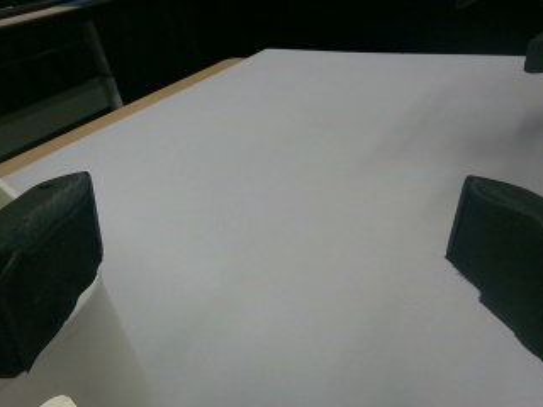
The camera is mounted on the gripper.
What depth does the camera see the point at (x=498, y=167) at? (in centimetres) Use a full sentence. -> By my estimate, the point at (x=498, y=167) is 30.5 centimetres from the camera.
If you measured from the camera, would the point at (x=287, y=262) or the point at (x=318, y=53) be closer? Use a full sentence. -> Out of the point at (x=287, y=262) and the point at (x=318, y=53), closest to the camera is the point at (x=287, y=262).
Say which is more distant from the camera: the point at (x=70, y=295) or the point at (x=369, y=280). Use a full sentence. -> In terms of distance to the camera, between the point at (x=70, y=295) and the point at (x=369, y=280) the larger belongs to the point at (x=369, y=280).
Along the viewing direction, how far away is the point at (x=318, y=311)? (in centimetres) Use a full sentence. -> The point at (x=318, y=311) appears at a camera distance of 20.9 centimetres.
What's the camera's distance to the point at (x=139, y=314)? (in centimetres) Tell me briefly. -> The depth at the point at (x=139, y=314) is 21.8 centimetres.
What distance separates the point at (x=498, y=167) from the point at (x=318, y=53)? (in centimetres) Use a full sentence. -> The segment joining the point at (x=498, y=167) and the point at (x=318, y=53) has a length of 41.0 centimetres.
